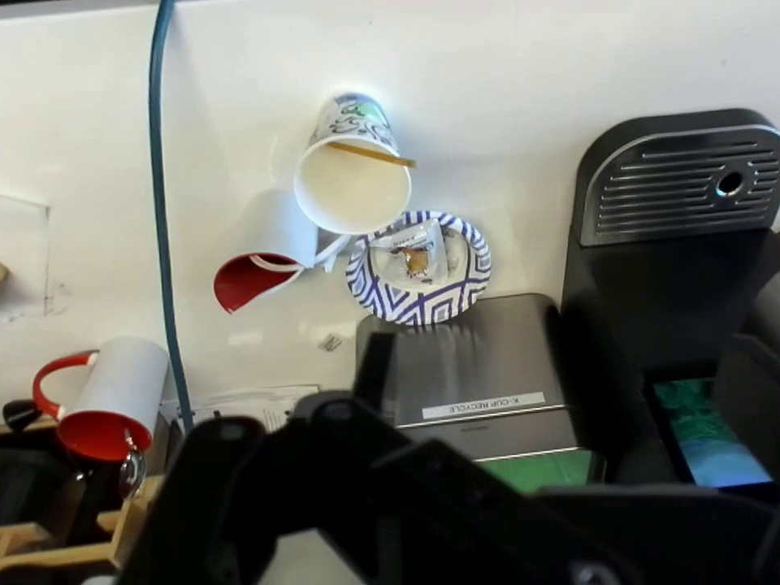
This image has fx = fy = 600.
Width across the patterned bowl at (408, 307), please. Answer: 14.9 centimetres
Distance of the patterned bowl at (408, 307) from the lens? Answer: 66.5 centimetres
